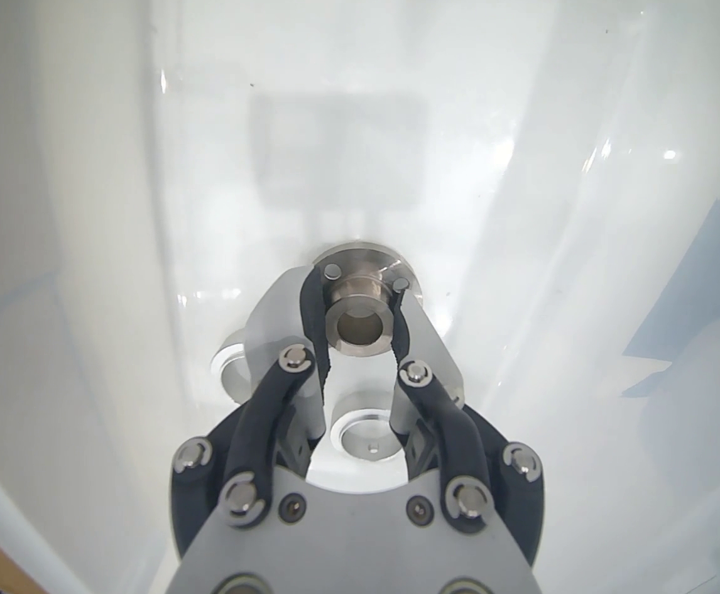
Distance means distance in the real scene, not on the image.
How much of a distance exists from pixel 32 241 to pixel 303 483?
6.08 inches

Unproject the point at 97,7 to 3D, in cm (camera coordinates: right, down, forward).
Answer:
(-9.4, -10.3, 9.3)

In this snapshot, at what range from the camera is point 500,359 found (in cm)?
15.9

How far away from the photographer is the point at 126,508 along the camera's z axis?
0.218m

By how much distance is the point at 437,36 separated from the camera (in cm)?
9.9

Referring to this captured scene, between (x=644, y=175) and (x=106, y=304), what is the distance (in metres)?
0.255

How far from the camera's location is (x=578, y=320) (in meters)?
0.147

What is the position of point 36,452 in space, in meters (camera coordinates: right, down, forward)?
(-0.185, 0.089, 0.153)

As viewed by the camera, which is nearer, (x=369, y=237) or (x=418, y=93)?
(x=418, y=93)

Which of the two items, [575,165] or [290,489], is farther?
[575,165]

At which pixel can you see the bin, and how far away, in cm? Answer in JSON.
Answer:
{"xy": [119, 228], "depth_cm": 13.0}

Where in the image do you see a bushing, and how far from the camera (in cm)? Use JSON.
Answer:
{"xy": [361, 335], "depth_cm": 13.6}

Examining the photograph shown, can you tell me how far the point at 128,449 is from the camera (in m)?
0.200

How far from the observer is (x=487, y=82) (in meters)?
0.105

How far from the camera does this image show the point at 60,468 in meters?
0.169

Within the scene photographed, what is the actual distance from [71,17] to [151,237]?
0.279ft

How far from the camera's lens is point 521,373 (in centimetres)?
16.2

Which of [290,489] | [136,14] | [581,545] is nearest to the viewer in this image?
[290,489]

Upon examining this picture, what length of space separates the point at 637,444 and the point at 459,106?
0.834ft
